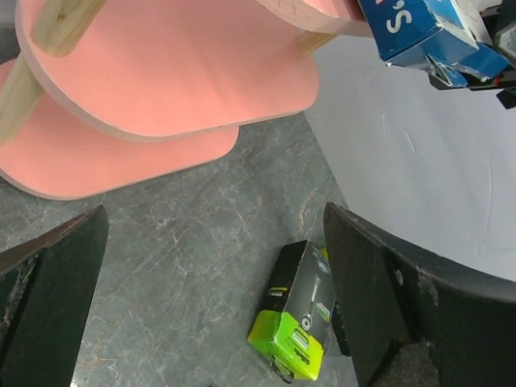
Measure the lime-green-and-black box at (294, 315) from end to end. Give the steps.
Physical size ≈ 19.8 cm
Edges: (278, 372), (314, 246)
Apparent size = √((314 − 278)² + (372 − 246)²) = 131 px
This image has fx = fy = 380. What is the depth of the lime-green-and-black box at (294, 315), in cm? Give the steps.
Depth = focal length × physical size ÷ apparent size = 380 × 19.8 ÷ 131 = 57.4 cm
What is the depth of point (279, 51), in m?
0.48
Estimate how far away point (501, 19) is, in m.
0.39
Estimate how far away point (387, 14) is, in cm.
20.1
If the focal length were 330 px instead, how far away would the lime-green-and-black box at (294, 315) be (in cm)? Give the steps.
Depth = focal length × physical size ÷ apparent size = 330 × 19.8 ÷ 131 = 49.9 cm
